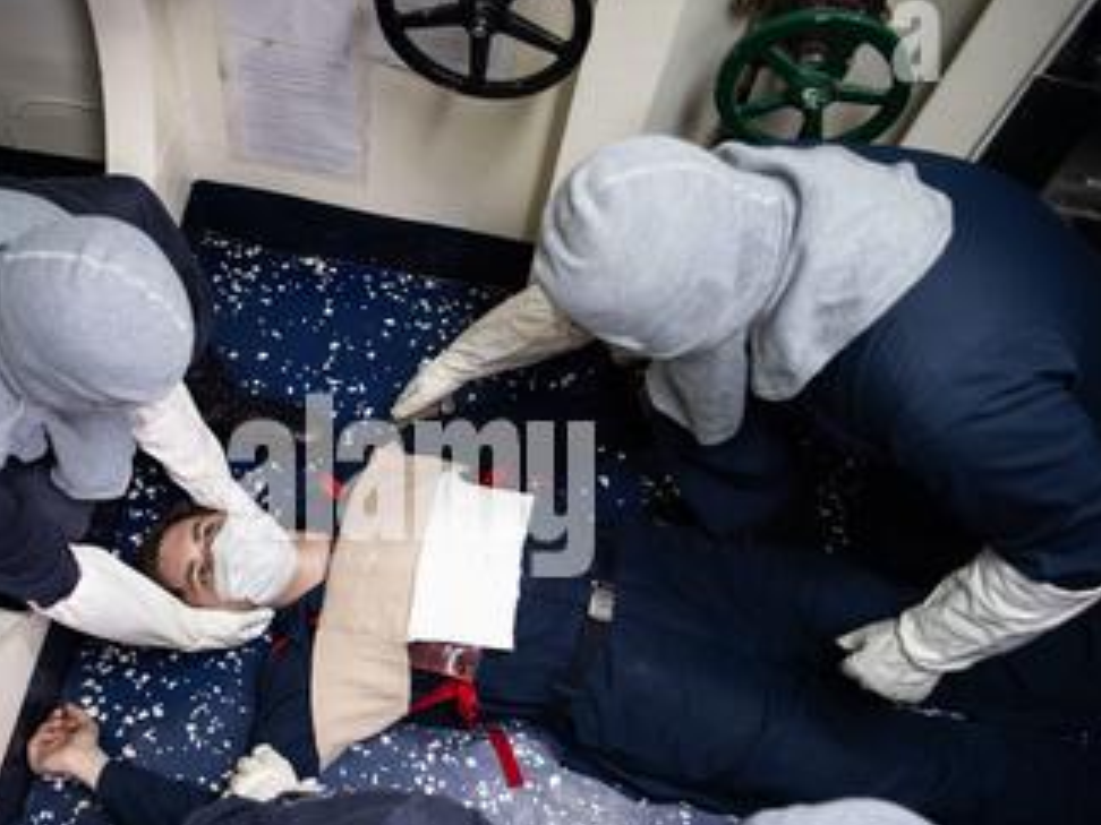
Find the depth of the white face mask at (253, 558). Measure in m. Just the number.

1.84

How much distance separates the camera from the green valve handwheel at (810, 76)? Measure in m. Just the number.

1.77

Could you figure out which of the surface at (324, 171) and the surface at (956, 453) is farther away?

surface at (324, 171)

Work out how far the white face mask at (253, 558) is from the surface at (664, 290). Measure in m. Just the number.

0.68

